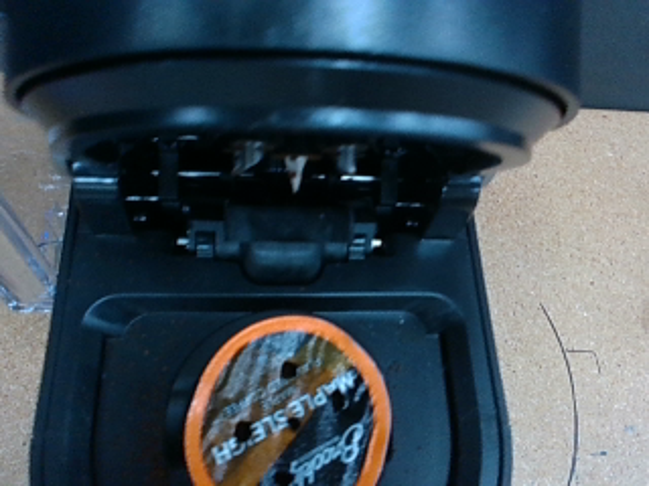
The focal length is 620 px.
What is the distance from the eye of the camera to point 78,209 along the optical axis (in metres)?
0.178

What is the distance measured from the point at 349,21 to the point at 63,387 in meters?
0.122

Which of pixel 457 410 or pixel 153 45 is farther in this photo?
pixel 457 410

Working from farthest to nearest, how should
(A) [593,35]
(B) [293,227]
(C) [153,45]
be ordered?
(A) [593,35]
(B) [293,227]
(C) [153,45]

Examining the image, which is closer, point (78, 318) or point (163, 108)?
point (163, 108)

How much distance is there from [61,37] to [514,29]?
65 mm

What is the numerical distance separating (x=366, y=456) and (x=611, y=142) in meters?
0.510

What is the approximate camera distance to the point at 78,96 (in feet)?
0.308

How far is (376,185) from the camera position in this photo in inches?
7.57

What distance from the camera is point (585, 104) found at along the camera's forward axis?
58.1 centimetres

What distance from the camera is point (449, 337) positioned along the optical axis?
181 millimetres

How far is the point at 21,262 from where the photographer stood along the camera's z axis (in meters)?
0.235

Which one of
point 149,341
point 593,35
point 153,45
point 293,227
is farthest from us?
point 593,35

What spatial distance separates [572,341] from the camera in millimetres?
481

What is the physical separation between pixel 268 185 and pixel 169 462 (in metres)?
0.079

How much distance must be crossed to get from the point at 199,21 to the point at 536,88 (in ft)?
0.167

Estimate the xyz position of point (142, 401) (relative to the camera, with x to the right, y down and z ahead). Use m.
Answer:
(-0.051, 0.042, 0.165)

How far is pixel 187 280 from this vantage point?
0.172 metres

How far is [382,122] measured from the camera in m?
0.087

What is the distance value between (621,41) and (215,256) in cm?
44.2

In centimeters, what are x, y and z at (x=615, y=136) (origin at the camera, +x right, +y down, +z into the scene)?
(25.9, -9.8, 57.7)

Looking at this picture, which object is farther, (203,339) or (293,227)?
(203,339)

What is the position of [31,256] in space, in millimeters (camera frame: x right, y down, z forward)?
(-114, 5, 235)
